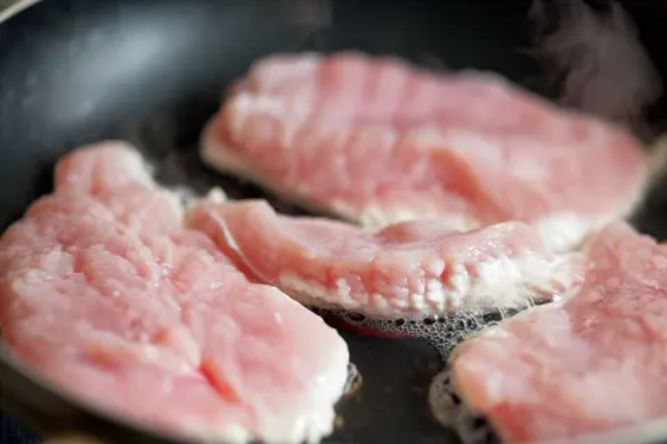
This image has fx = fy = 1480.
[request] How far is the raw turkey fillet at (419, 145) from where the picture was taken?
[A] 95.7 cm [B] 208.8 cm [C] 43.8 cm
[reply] [C] 43.8 cm
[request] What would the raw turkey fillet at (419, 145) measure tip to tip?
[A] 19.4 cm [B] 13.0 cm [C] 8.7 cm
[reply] [B] 13.0 cm
